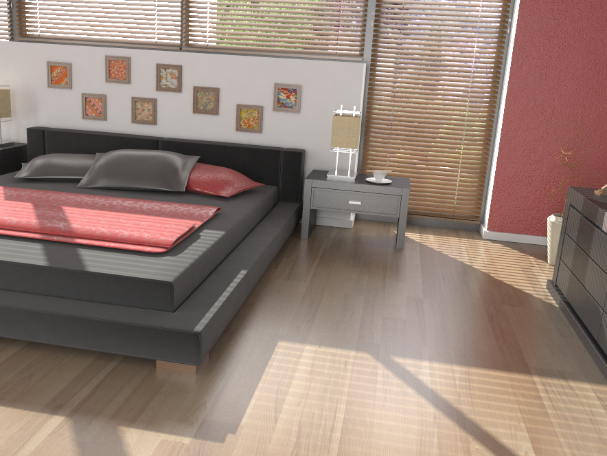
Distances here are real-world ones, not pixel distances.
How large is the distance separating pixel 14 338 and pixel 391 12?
3.36 m

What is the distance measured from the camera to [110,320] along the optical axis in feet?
7.55

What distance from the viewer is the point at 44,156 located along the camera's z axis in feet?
13.5

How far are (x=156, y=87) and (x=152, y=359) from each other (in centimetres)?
278

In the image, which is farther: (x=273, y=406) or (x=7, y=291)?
(x=7, y=291)

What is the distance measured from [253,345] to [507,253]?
2.30 m

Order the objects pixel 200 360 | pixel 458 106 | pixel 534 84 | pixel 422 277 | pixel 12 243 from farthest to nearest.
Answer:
1. pixel 458 106
2. pixel 534 84
3. pixel 422 277
4. pixel 12 243
5. pixel 200 360

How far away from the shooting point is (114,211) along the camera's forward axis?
3268mm

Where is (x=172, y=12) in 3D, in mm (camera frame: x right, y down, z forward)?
(-1033, -1689, 4731)

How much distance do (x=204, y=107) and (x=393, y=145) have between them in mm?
1462

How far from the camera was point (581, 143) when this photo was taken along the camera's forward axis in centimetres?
427

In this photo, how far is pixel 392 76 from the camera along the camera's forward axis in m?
4.54

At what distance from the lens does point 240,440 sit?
1.95 meters

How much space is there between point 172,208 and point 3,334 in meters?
1.21

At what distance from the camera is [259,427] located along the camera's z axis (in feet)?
6.64

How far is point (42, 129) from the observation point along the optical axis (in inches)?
181

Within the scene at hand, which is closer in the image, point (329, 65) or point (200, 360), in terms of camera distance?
point (200, 360)

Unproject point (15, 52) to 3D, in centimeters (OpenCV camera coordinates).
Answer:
(-224, -136, 466)

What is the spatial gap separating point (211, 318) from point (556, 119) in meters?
3.04

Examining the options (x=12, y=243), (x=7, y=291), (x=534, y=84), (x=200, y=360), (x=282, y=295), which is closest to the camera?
(x=200, y=360)

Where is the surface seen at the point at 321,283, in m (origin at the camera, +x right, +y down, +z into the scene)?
(0.10, 0.31, 3.38)

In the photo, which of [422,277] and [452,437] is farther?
[422,277]

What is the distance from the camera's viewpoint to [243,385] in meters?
2.27
